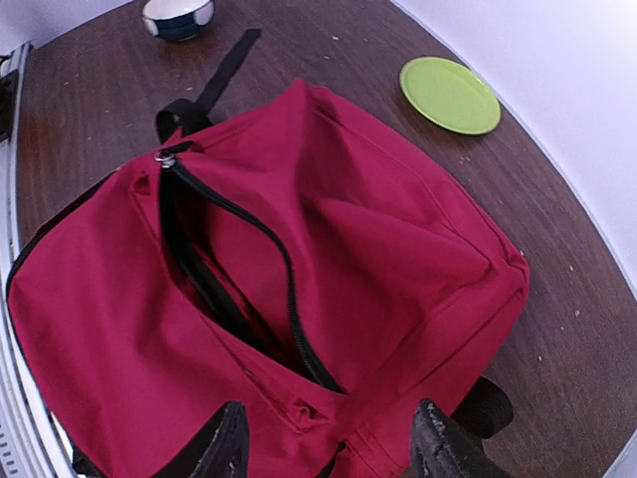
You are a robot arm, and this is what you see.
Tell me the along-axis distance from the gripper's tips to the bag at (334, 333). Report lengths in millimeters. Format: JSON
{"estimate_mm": 77}
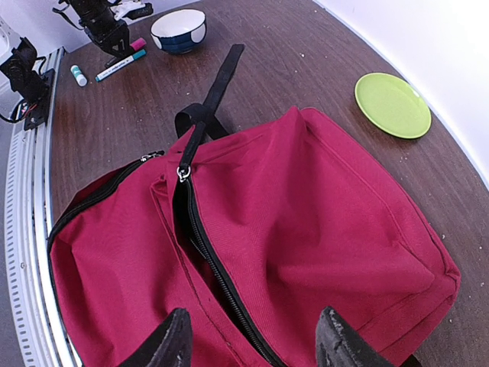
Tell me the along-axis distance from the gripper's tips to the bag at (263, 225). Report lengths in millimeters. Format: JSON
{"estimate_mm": 76}
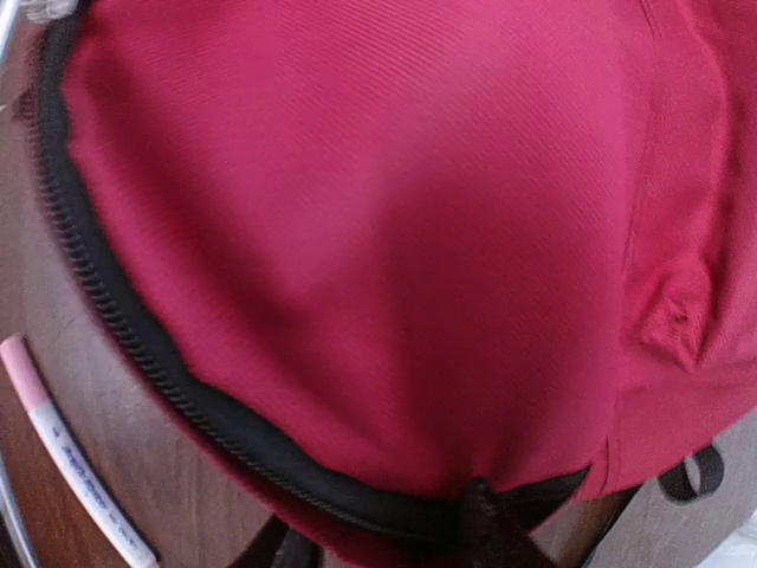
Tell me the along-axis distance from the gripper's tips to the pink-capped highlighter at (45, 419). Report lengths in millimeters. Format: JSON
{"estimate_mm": 23}
